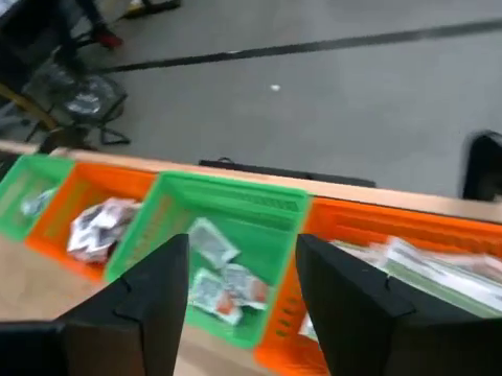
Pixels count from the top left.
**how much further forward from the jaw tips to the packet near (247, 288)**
12.8 cm

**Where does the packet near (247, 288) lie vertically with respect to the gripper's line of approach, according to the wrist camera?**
11.4 cm down

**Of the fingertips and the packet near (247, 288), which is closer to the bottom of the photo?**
the packet near (247, 288)

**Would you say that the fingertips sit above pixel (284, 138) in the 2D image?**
no

